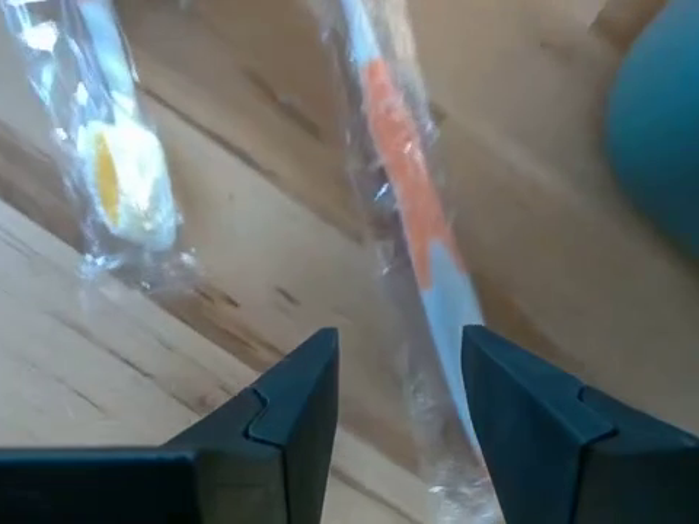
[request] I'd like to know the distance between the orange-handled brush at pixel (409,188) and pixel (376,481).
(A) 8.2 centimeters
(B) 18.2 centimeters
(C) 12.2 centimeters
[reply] A
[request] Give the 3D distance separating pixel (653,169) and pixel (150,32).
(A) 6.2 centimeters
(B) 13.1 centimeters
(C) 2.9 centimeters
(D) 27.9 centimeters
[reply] B
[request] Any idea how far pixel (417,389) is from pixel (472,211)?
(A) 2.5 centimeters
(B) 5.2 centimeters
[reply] B
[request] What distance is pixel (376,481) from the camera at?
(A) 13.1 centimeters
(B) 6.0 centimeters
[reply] A
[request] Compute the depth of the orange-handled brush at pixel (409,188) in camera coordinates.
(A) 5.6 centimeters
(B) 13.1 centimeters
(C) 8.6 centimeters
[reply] B
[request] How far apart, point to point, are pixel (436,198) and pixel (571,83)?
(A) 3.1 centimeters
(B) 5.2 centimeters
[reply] B
